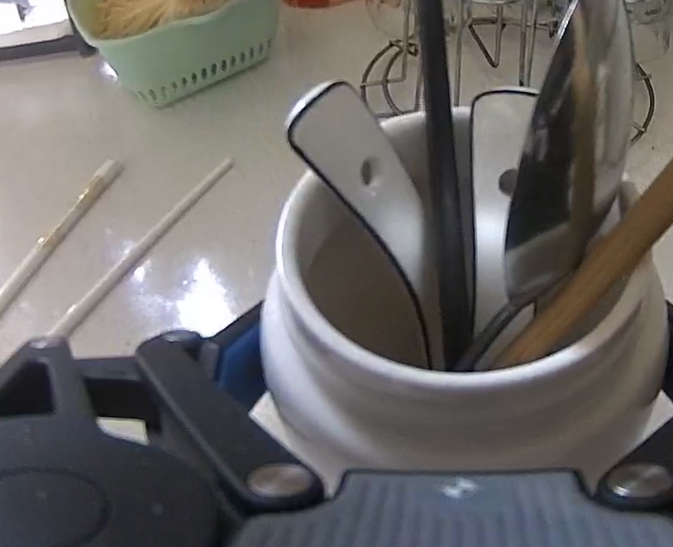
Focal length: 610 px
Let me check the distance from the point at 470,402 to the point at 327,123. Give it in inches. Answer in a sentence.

I'd say 1.9 inches.

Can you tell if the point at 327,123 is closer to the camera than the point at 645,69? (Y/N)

Y

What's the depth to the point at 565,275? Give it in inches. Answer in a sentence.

I'd say 3.3 inches.

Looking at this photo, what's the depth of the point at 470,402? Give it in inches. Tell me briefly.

Close to 3.2 inches.

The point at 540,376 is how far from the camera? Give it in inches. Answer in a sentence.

It's 3.1 inches away.

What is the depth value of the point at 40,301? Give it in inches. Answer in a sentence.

That's 11.0 inches.

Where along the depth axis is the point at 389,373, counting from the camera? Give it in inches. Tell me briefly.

Looks like 3.2 inches.

